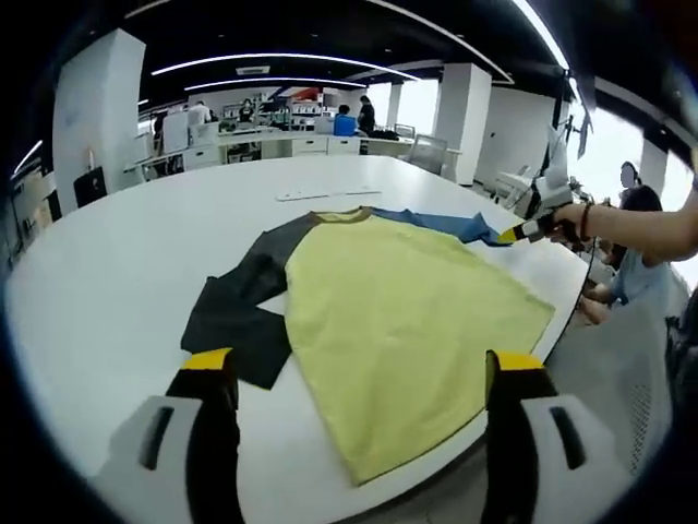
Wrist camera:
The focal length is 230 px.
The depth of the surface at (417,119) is 198.2 in.
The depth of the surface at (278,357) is 7.7 in.
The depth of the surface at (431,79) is 170.7 in.
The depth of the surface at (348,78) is 227.2 in.
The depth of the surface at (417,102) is 192.3 in.
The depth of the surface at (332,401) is 6.6 in.
